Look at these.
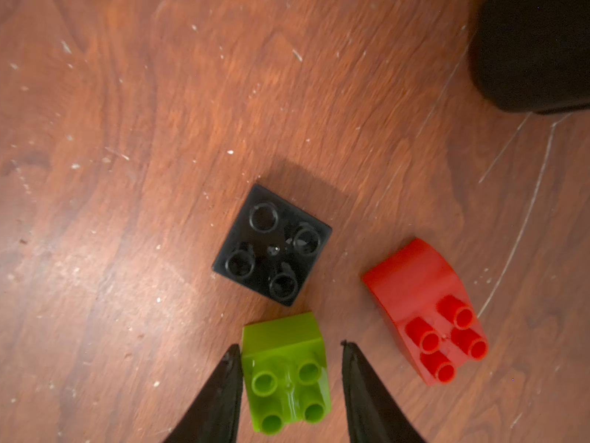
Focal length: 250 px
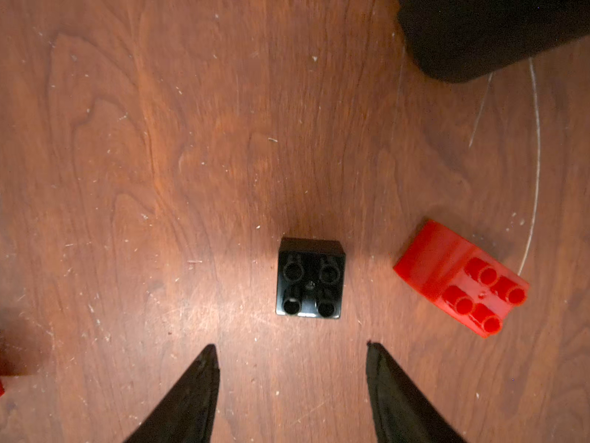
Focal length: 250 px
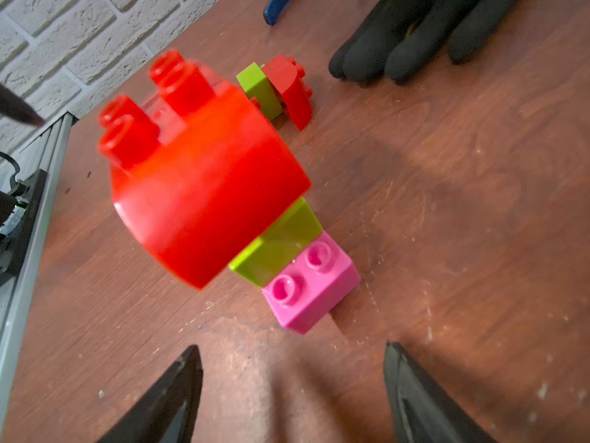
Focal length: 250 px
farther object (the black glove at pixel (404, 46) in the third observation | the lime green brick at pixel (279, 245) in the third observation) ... black glove
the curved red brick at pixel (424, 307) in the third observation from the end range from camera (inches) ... 4.0
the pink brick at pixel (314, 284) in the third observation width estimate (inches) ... 1.2
